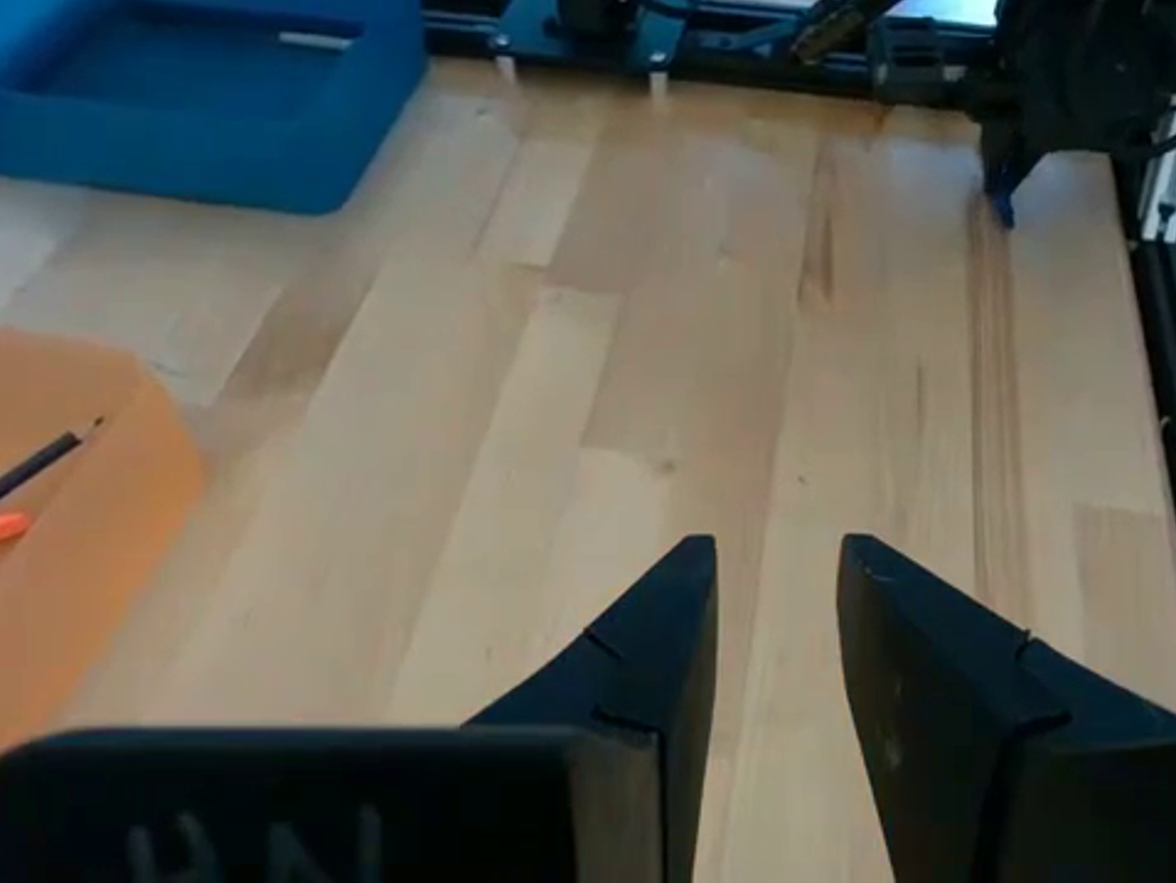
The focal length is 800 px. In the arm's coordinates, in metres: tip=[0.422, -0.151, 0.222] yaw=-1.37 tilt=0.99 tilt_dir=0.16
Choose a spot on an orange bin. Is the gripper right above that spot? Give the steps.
Orange bin: at (15, 601)
Spot straight below the gripper: (697, 869)
Error right in the picture ≈ -0.252 m
Error up in the picture ≈ 0.078 m
Picture right, in the arm's axes = (cos(yaw), sin(yaw)) = (cos(-1.37), sin(-1.37)) = (0.199, -0.980)
Picture up, in the arm's axes = (-sin(yaw), cos(yaw)) = (0.980, 0.199)
Move = error right × picture right + error up × picture up = -0.252 × (0.199, -0.980) + 0.078 × (0.980, 0.199) = (0.026, 0.262) m
Target = tip + move = (0.422, -0.151) + (0.026, 0.262) = (0.448, 0.111) m
Length of the move = √(0.026² + 0.262²) = 0.263 m
Lined up (within 0.02 m)? 0.263 ≥ 0.02, so no
